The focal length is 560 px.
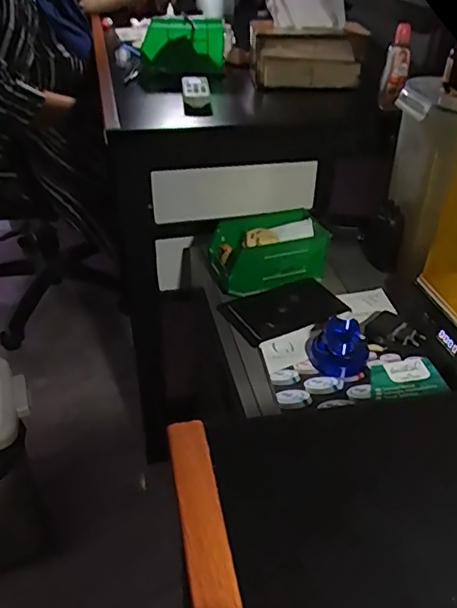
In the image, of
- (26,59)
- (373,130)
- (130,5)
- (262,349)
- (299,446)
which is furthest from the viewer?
(130,5)

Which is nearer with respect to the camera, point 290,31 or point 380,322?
point 380,322

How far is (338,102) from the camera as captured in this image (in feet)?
3.393

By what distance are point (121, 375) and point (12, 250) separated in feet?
1.928

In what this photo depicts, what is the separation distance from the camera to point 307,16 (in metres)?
0.978

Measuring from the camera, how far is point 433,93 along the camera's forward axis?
0.770m

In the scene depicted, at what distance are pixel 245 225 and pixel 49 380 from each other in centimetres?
89.9

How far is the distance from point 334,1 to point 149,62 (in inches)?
13.41

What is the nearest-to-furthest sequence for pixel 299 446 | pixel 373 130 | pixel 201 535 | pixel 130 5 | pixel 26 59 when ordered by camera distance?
1. pixel 201 535
2. pixel 299 446
3. pixel 373 130
4. pixel 26 59
5. pixel 130 5

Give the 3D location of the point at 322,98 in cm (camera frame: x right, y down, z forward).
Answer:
(17.3, -38.1, 103.5)

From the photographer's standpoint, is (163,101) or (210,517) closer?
(210,517)

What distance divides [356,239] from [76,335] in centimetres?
97.5

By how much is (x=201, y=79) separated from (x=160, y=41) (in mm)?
141

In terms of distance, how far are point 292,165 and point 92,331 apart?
0.909m

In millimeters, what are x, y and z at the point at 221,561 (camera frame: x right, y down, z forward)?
(-4, 138, 295)

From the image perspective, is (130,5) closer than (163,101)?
No

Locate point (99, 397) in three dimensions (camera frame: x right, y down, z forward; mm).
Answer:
(-333, 243, 1442)

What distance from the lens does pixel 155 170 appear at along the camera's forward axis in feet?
2.931

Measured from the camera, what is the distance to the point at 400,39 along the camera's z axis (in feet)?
2.796

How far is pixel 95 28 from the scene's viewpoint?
4.103 ft

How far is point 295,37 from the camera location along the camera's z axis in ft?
3.219

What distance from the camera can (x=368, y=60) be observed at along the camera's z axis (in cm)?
99.1

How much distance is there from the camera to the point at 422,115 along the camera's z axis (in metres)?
0.731
